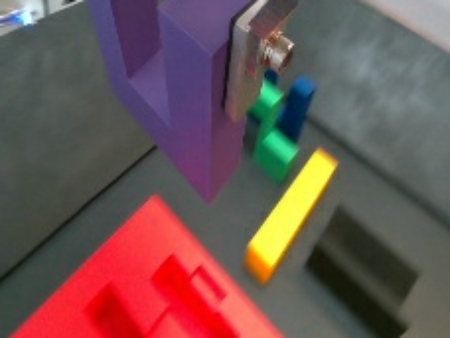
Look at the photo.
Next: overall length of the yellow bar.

Around 20.7 centimeters

